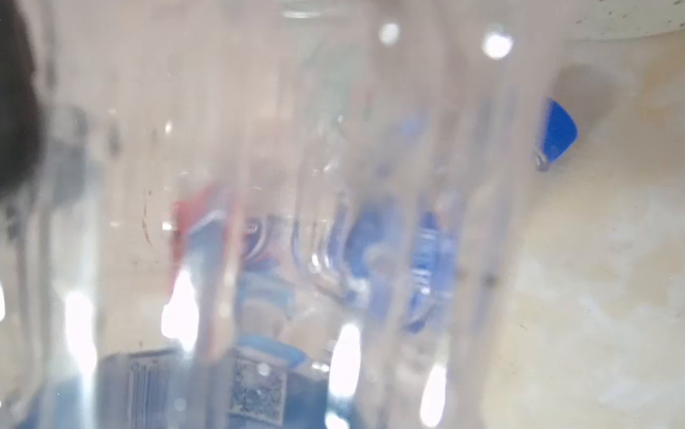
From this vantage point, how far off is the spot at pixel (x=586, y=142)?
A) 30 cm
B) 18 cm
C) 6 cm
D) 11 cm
A)
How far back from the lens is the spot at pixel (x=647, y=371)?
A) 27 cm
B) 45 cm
A)
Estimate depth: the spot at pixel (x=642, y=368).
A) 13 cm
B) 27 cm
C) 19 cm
B)
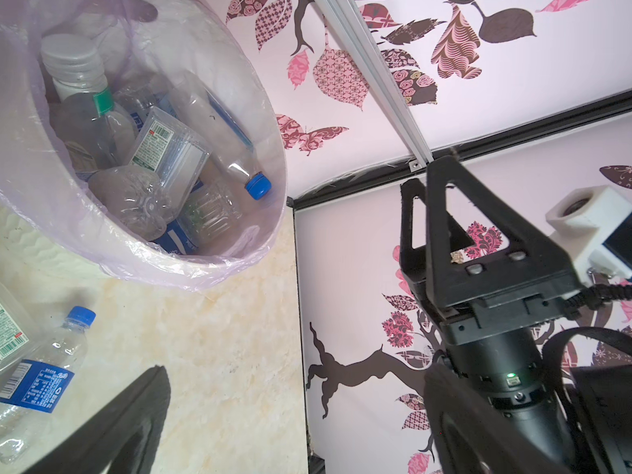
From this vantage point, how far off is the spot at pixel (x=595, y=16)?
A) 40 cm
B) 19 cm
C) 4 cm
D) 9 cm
A)
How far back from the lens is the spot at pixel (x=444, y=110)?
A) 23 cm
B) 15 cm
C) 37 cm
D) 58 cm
D)
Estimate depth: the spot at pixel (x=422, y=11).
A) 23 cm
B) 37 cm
B)
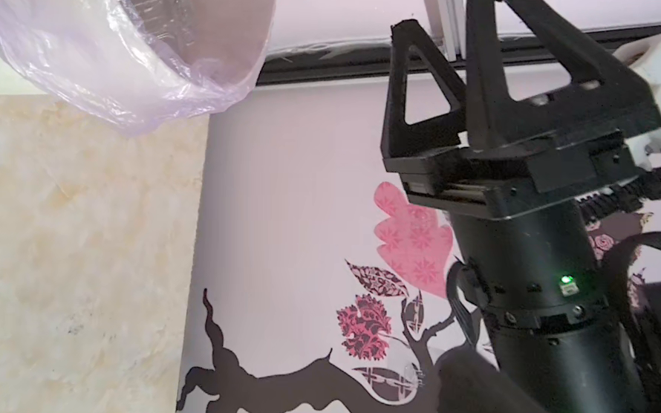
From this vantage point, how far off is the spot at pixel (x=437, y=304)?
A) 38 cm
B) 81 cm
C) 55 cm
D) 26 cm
B)
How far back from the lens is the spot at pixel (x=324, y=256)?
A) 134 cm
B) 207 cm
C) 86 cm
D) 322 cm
C)
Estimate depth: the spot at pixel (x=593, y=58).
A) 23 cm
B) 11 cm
A)
